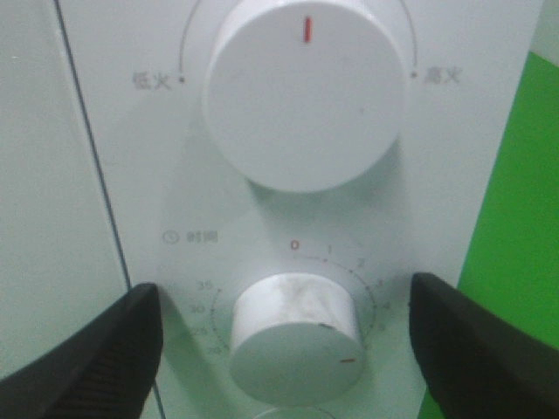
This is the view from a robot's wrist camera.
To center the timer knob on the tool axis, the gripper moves 0.4 cm right and 0.1 cm down.
